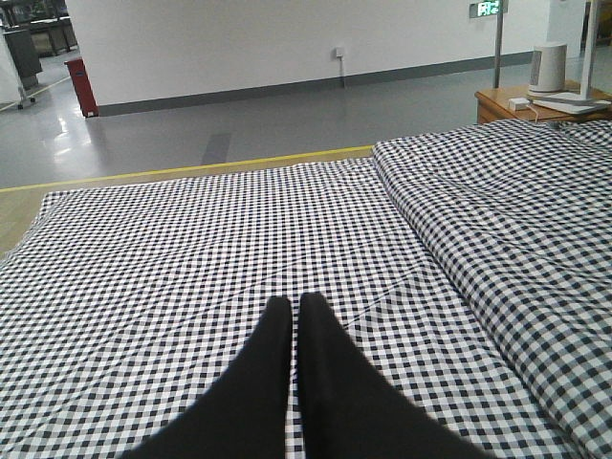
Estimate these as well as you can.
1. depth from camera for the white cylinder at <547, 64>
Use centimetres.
Looks like 180 centimetres.
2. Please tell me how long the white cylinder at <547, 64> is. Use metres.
My estimate is 0.18 metres.
